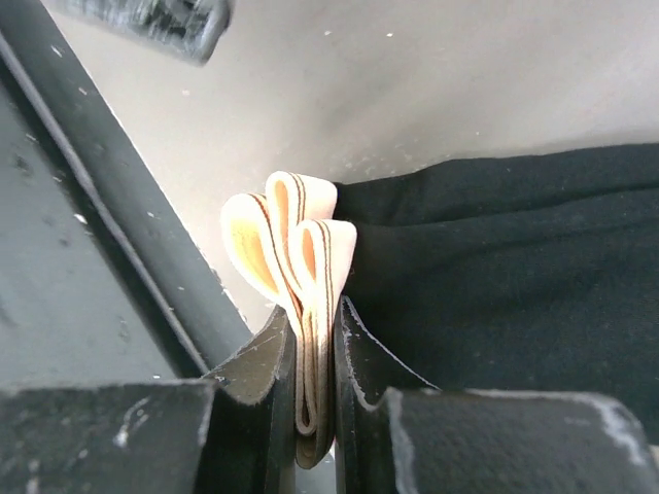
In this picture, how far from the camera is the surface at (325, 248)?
About 4.4 in.
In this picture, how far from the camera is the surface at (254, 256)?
About 4.9 in.
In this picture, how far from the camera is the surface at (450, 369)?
About 5.7 in.
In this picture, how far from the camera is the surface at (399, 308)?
About 5.8 in.
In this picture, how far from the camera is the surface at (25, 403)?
About 1.3 in.
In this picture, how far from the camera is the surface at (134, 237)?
About 7.3 in.
